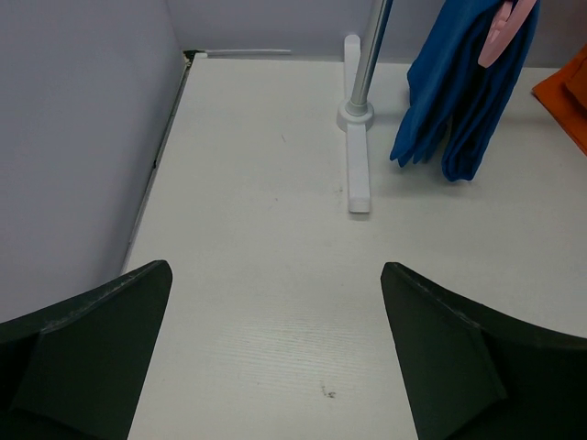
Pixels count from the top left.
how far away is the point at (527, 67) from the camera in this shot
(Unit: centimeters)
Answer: 62.2 cm
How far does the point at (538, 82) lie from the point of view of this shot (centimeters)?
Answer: 60.1 cm
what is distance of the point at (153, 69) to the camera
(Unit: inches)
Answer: 24.5 in
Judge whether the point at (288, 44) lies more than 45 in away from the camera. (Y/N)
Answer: N
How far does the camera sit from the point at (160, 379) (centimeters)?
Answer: 42.1 cm
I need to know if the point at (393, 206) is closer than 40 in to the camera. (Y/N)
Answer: Y
